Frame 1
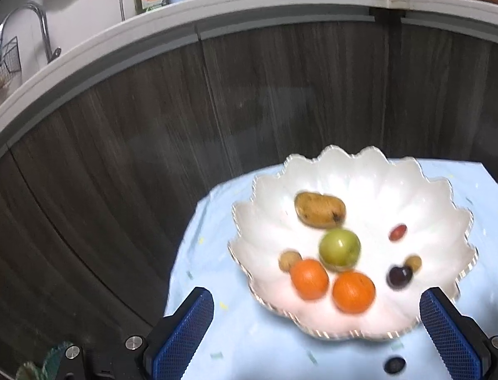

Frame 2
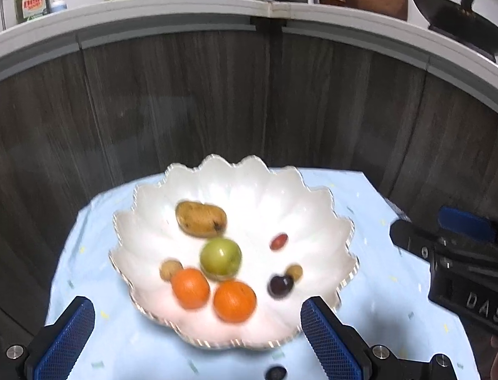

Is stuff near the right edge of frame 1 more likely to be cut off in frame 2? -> no
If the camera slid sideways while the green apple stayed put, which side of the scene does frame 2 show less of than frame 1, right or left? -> left
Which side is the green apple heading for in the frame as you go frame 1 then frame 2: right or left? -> left
